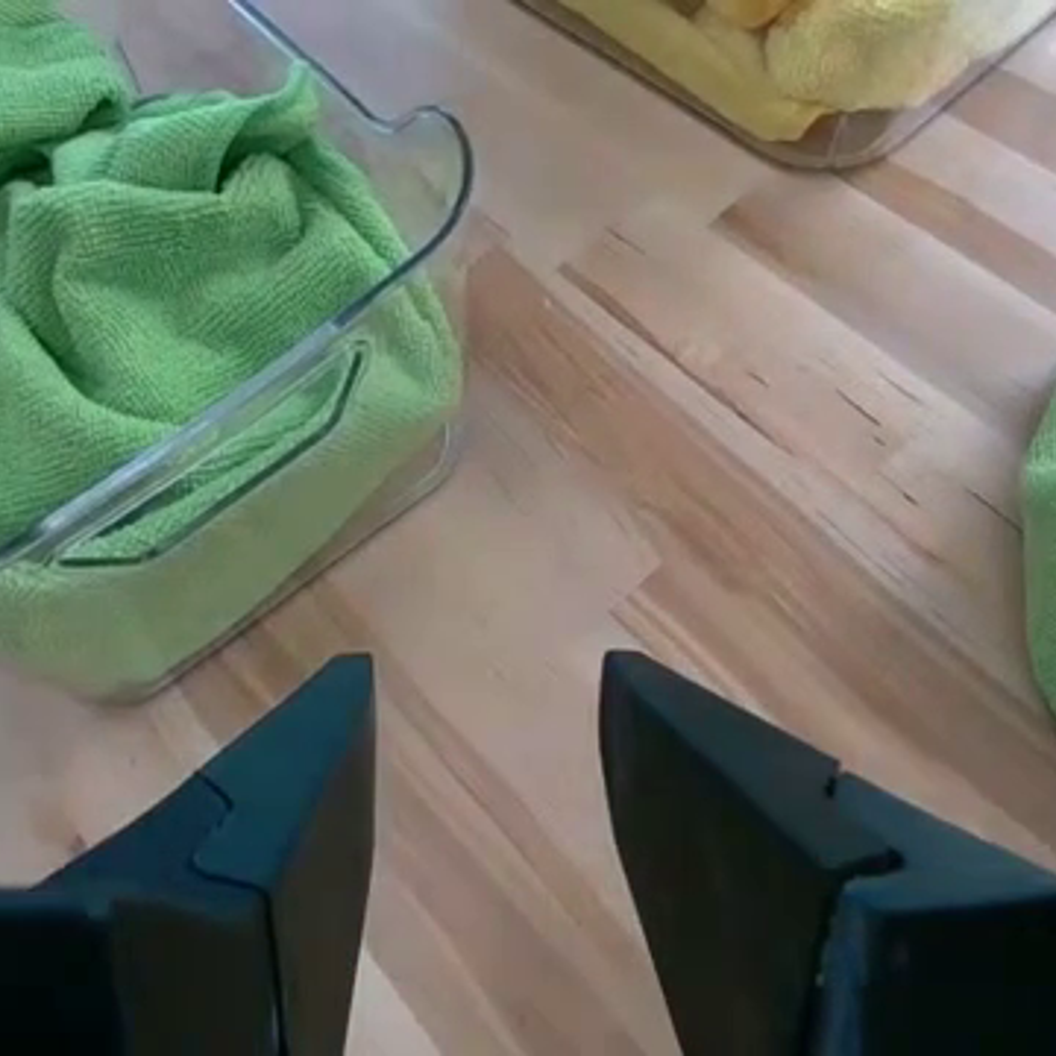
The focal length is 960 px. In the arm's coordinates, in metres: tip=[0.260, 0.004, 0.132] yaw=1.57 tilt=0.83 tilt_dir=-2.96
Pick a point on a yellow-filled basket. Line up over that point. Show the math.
Yellow-filled basket: at (831, 118)
Where the gripper would land: (569, 856)
Gap right in the image ≈ 0.103 m
Gap up in the image ≈ 0.226 m
Image right, in the arm's axes = (cos(yaw), sin(yaw)) = (cos(1.57), sin(1.57)) = (0.001, 1.000)
Image up, in the arm's axes = (-sin(yaw), cos(yaw)) = (-1.000, 0.001)
Move = gap right * image right + gap up * image up = 0.103 * (0.001, 1.000) + 0.226 * (-1.000, 0.001) = (-0.226, 0.103) m
Target = tip + move = (0.260, 0.004) + (-0.226, 0.103) = (0.034, 0.107) m
Distance to move = sqrt((-0.226)^2 + 0.103^2) = 0.248 m
Already lined up (within 0.02 m)? 0.248 >= 0.02, so no
